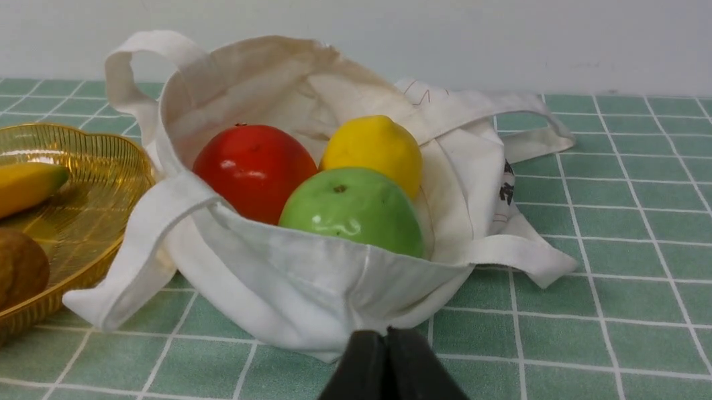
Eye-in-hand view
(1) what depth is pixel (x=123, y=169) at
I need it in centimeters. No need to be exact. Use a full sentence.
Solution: Pixel (x=123, y=169) has a depth from the camera of 44 centimetres.
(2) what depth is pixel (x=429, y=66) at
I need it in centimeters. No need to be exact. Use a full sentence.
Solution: Pixel (x=429, y=66) has a depth from the camera of 57 centimetres.
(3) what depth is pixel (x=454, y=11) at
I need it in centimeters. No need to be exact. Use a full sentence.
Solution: Pixel (x=454, y=11) has a depth from the camera of 54 centimetres.
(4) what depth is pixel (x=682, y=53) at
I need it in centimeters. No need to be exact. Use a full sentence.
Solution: Pixel (x=682, y=53) has a depth from the camera of 54 centimetres.
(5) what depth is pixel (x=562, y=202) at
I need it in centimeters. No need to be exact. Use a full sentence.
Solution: Pixel (x=562, y=202) has a depth from the camera of 42 centimetres.
